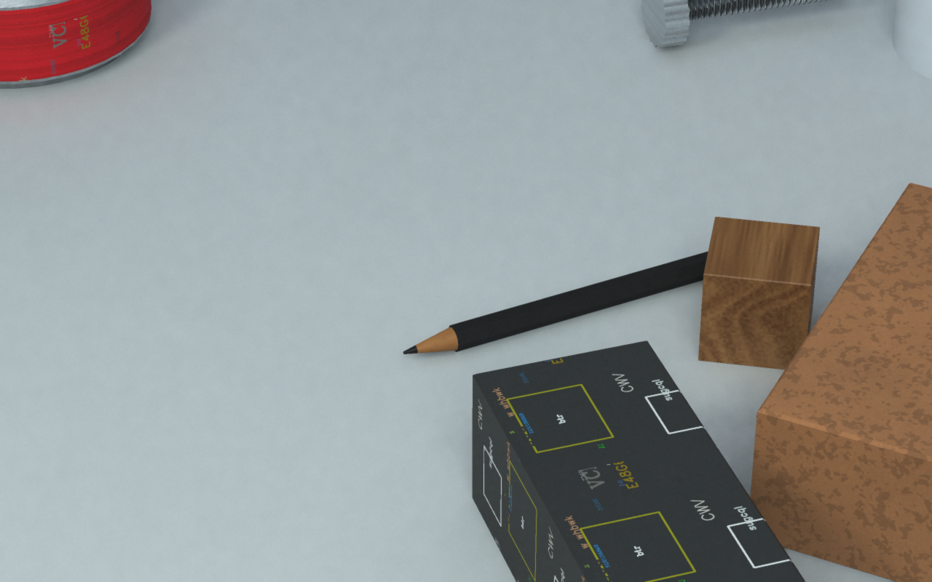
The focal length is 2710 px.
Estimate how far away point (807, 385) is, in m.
0.655
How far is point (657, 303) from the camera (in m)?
0.754
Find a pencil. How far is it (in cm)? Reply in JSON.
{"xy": [565, 305], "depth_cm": 74.2}
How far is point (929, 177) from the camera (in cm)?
80.8
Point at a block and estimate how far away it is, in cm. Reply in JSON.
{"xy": [757, 292], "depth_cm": 71.5}
